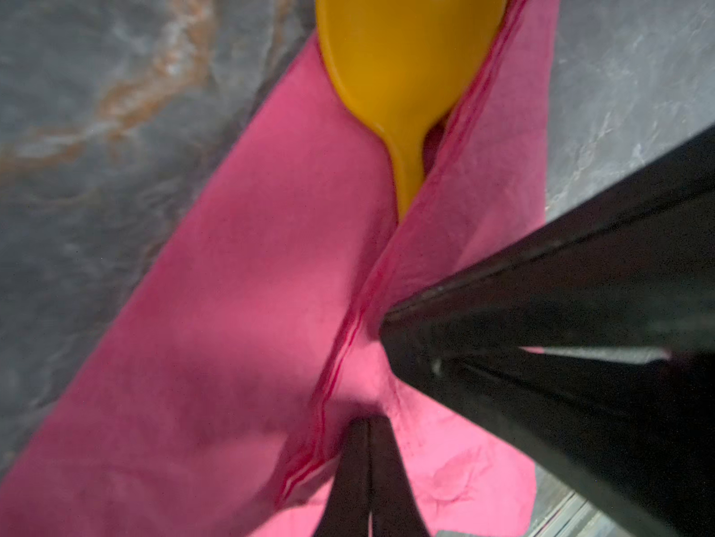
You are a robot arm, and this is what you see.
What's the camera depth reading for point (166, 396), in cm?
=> 7
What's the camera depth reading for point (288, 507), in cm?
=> 9
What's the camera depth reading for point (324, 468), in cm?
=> 9
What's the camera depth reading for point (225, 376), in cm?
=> 7
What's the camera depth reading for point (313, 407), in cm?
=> 8
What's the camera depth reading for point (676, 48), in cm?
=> 13
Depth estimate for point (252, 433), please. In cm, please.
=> 8
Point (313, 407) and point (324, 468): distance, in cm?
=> 2
